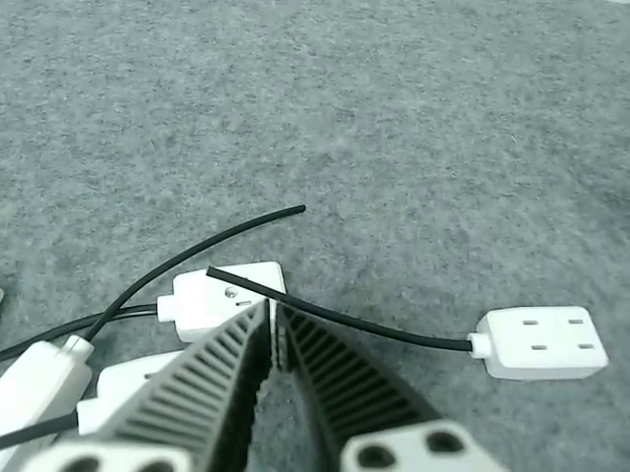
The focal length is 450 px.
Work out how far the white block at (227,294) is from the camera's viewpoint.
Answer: 0.191m
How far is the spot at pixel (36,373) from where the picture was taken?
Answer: 0.168m
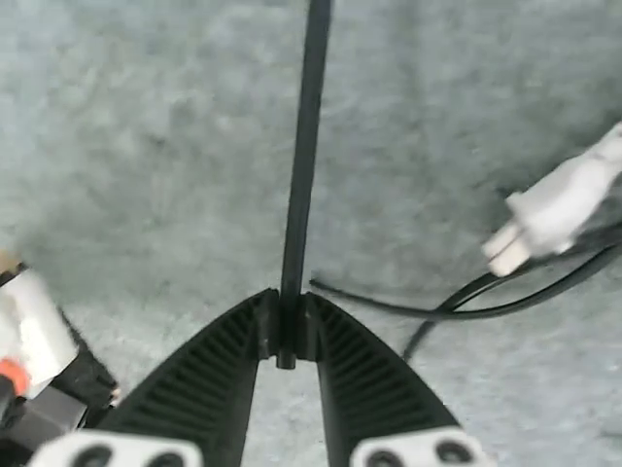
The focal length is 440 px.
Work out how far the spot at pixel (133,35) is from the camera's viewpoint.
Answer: 0.142m
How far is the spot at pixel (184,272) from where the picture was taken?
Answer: 0.191m
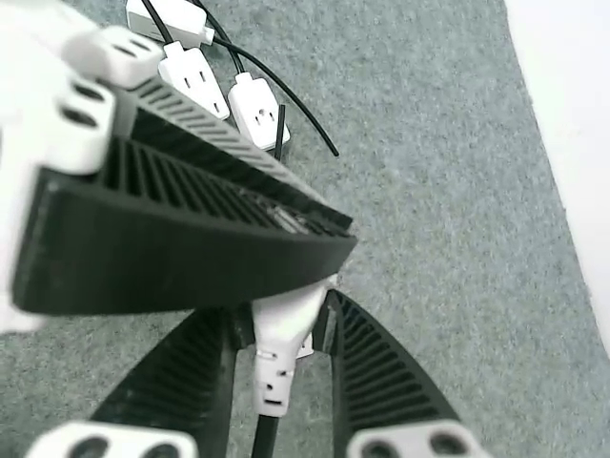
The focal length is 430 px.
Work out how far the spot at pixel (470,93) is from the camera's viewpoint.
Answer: 0.452m
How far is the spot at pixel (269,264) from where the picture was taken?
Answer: 0.091m
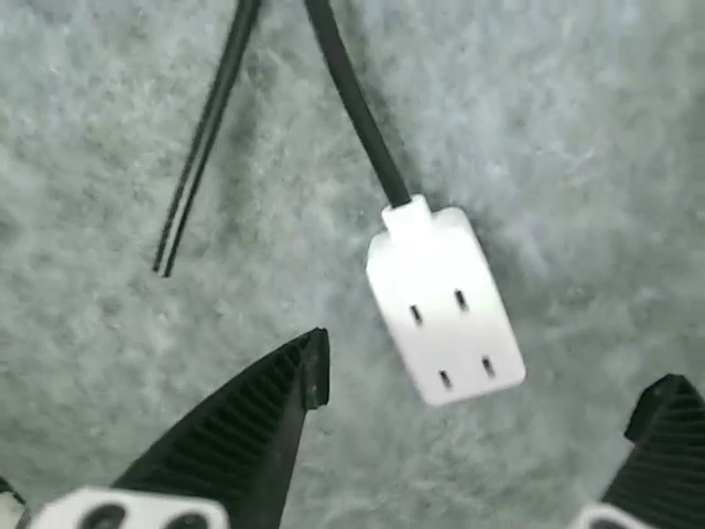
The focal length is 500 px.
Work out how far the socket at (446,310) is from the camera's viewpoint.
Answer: 0.135m
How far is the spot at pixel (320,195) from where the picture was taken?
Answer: 0.139m
